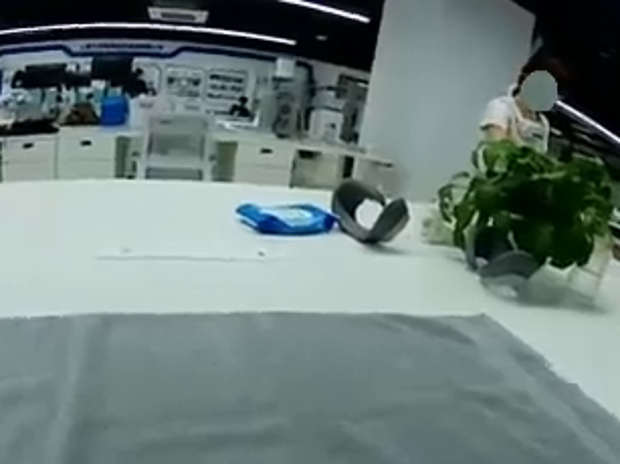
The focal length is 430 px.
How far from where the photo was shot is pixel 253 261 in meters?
0.629

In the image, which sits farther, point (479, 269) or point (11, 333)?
point (479, 269)

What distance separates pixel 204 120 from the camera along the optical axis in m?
2.816

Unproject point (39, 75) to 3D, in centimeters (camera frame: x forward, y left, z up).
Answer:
(485.3, 368.5, 241.7)

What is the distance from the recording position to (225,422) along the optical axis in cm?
28.6

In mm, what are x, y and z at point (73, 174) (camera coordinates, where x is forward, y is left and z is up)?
(2463, 1506, 441)

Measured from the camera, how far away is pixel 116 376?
313 millimetres

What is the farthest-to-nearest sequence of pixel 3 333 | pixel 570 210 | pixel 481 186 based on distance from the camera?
pixel 481 186 → pixel 570 210 → pixel 3 333

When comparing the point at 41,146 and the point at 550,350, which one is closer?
the point at 550,350

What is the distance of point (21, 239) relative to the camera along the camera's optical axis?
58.2 centimetres

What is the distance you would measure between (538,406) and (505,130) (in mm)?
1462

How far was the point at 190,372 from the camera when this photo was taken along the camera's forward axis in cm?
34.0

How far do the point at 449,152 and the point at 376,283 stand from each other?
3.033 m

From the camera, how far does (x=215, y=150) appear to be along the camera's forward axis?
9.469ft

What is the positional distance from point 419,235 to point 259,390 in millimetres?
734

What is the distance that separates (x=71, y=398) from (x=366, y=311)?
0.357m

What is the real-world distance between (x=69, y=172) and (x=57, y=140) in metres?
0.237

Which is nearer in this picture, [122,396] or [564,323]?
[122,396]

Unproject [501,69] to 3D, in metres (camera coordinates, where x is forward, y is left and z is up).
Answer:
(3.397, -1.684, 1.546)

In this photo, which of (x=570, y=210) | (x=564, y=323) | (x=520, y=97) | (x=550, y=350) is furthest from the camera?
(x=520, y=97)

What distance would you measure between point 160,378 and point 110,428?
72 mm

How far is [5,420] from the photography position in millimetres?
232

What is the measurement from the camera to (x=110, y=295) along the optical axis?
0.449 m
